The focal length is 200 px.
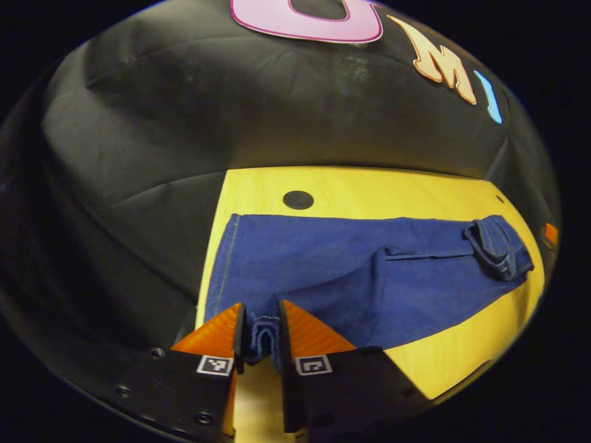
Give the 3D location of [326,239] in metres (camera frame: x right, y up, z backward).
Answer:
(0.045, -0.028, -0.278)

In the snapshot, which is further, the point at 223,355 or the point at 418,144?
the point at 418,144

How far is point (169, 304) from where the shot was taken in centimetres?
44.1

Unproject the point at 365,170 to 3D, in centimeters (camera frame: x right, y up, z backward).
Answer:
(18.2, 14.7, -46.9)

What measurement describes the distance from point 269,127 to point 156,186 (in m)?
0.311

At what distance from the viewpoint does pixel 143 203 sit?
383 mm

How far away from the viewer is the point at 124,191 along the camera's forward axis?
1.108ft

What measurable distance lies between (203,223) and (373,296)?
0.464 metres

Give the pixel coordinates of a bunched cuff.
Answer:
[263, 338]

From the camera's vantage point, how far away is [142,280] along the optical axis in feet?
1.263

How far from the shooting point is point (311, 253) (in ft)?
0.840

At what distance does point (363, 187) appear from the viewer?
406 millimetres

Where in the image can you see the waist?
(499, 249)

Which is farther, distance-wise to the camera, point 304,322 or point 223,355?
point 304,322

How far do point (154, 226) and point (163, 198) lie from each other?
0.101 metres

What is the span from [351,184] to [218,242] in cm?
30.1

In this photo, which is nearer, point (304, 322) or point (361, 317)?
point (304, 322)

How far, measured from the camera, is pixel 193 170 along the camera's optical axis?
1.305 feet

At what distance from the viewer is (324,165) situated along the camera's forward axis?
469 mm

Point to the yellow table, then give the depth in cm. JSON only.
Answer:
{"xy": [364, 184], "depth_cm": 41.6}
